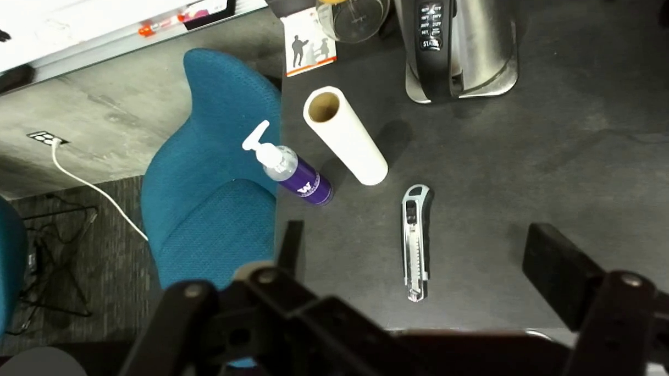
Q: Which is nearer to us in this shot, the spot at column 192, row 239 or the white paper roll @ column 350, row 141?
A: white paper roll @ column 350, row 141
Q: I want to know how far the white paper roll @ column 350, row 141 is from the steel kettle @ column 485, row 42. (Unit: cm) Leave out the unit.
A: 22.4
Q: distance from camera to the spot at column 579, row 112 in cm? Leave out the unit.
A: 55.1
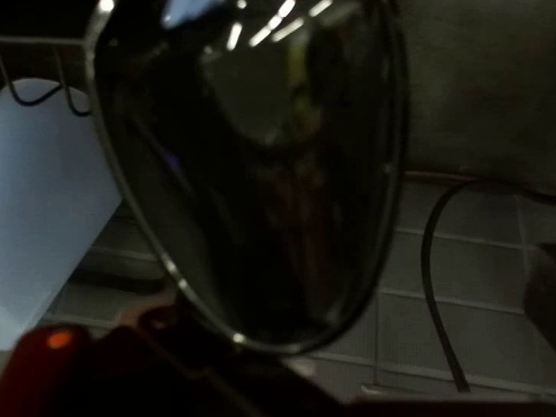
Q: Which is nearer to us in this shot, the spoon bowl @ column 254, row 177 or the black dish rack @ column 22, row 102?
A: spoon bowl
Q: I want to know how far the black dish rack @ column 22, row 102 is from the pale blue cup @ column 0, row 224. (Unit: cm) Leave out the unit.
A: 5.8
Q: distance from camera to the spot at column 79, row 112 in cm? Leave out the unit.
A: 27.1
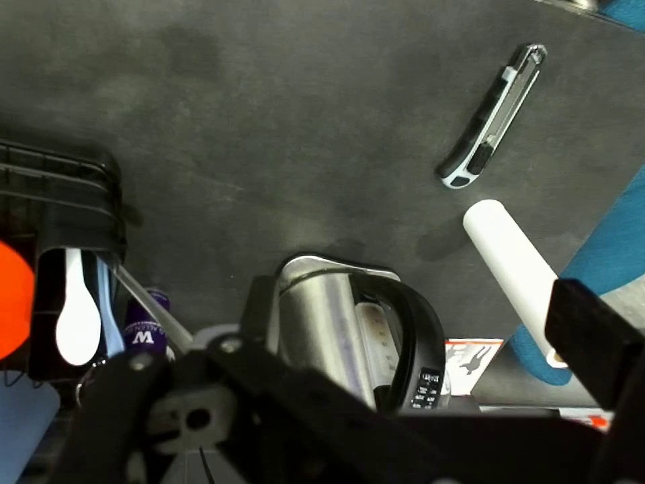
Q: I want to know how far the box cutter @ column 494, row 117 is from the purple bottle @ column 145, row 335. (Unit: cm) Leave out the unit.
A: 44.1
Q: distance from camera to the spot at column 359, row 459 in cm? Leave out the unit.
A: 7.4
